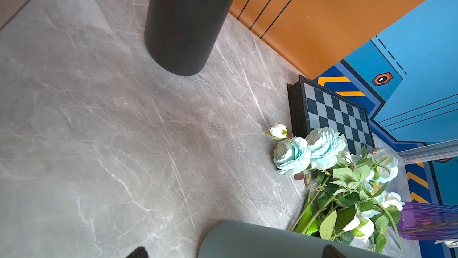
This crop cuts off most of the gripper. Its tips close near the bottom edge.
Looking down the gripper's axis, the fingertips are behind the black vase located at [184, 20] by 20 cm.
Seen from the wrist camera, the black vase located at [184, 20] is offset from the fingertips by 6 cm left.
Pointing the TCP at the black vase located at [184, 20] means moving it in the image up.
